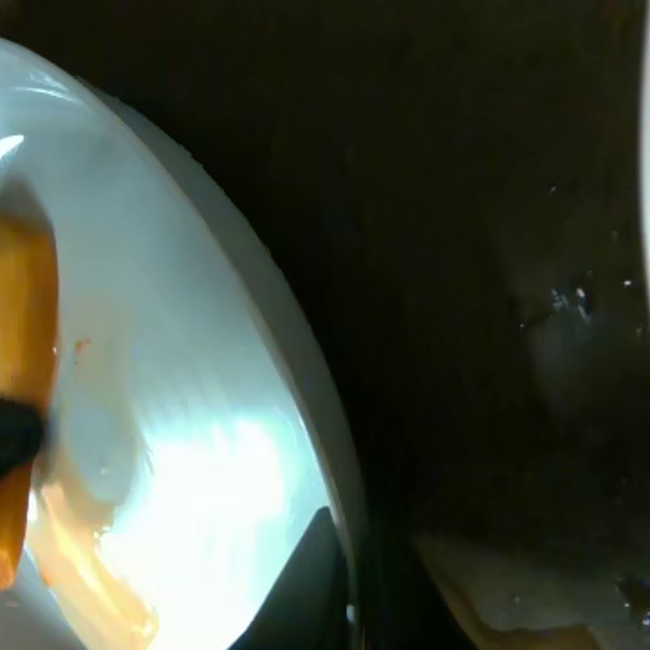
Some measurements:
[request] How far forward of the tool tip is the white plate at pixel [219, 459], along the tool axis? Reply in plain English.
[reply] 0.025 m ahead.
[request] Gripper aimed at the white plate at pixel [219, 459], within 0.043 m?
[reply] yes
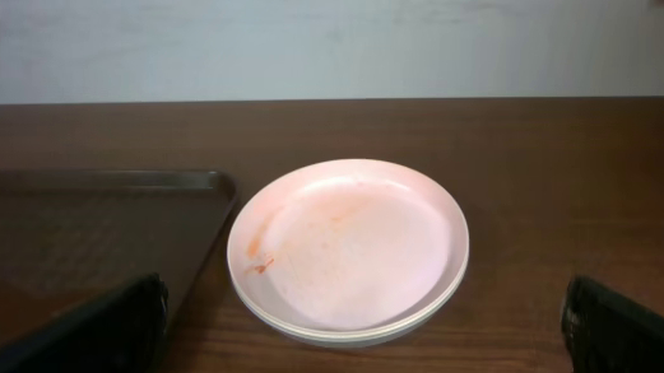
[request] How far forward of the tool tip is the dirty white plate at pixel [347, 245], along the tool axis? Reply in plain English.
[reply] 0.203 m ahead.
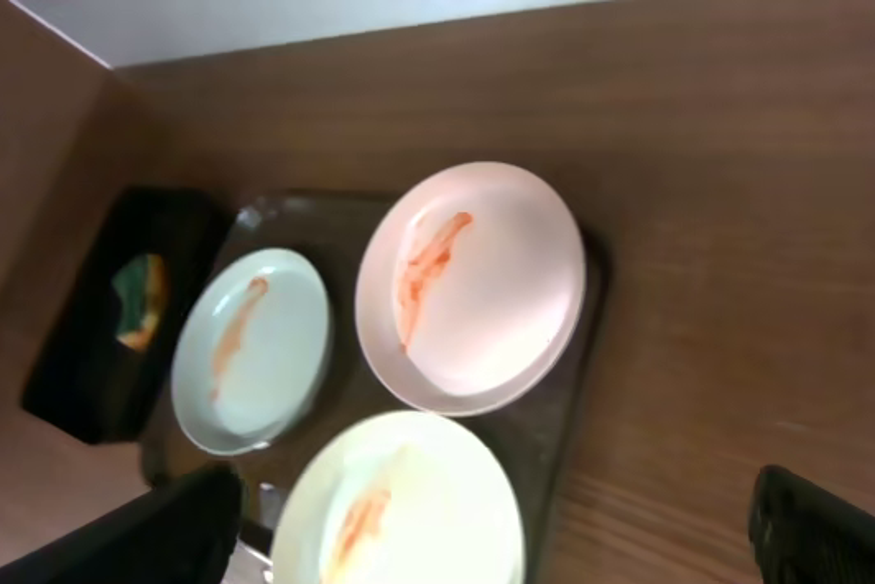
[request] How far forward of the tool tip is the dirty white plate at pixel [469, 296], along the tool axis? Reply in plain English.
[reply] 0.293 m ahead.
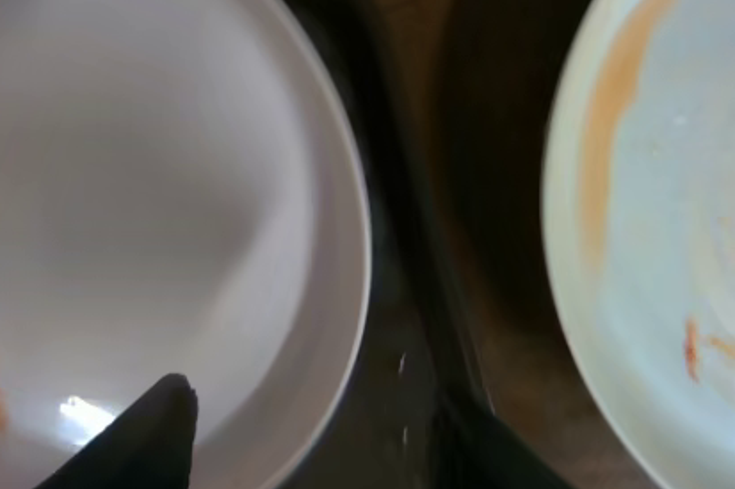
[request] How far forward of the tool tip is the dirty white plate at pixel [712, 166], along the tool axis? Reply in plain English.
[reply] 0.054 m ahead.
